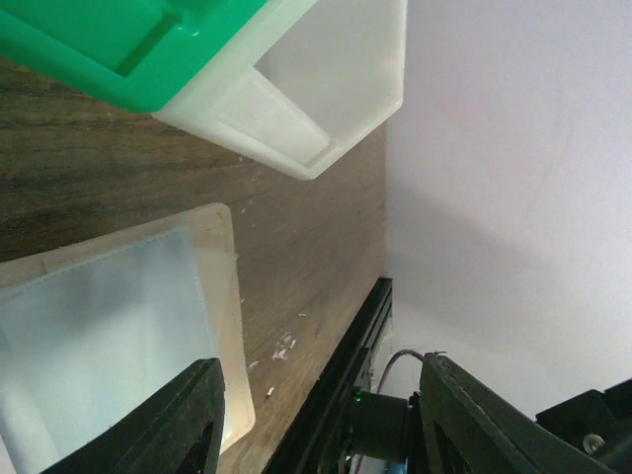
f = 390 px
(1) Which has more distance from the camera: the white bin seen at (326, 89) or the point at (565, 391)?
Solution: The point at (565, 391), it's more distant.
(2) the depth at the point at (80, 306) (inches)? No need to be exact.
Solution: I'd estimate 4 in.
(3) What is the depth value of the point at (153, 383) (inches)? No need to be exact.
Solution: 5 in.
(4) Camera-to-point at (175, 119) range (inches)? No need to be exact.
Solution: The point at (175, 119) sits about 4 in away.
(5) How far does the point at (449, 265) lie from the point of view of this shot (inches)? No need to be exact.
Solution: Somewhere near 25 in.
